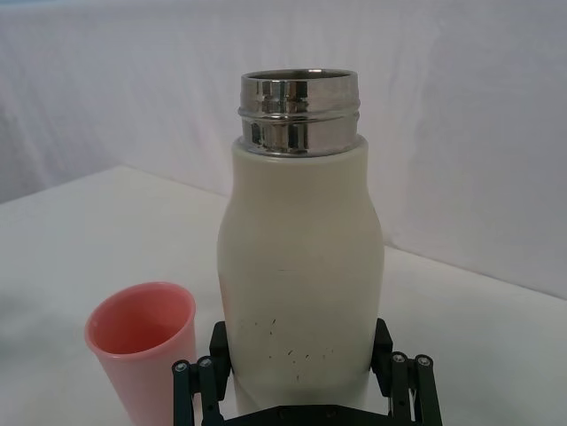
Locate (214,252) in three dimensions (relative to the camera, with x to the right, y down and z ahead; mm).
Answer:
(-90, 42, 438)

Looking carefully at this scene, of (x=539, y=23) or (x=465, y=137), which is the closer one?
(x=539, y=23)

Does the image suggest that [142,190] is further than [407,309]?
Yes

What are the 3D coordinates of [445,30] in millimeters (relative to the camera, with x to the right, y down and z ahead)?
(142, -168, 308)

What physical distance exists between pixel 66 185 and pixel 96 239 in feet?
0.842

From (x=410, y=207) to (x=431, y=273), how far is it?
0.077m

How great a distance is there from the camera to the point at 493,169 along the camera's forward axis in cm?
33.3

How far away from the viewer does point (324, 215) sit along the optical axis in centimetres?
11.0

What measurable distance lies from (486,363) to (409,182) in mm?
192

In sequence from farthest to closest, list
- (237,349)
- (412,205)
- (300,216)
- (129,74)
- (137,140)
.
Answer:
(137,140)
(129,74)
(412,205)
(237,349)
(300,216)

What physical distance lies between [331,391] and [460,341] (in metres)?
0.211

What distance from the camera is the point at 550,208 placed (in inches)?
12.51

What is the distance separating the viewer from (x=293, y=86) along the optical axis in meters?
0.098

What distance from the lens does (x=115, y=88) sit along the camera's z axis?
0.619 meters

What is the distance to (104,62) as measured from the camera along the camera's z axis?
1.989 ft

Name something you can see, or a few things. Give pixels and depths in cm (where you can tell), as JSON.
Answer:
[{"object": "thermos", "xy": [301, 267], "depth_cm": 11.4}, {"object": "cup lid", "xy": [142, 346]}]

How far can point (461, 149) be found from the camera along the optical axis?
13.45 inches

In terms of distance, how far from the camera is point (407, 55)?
0.335m
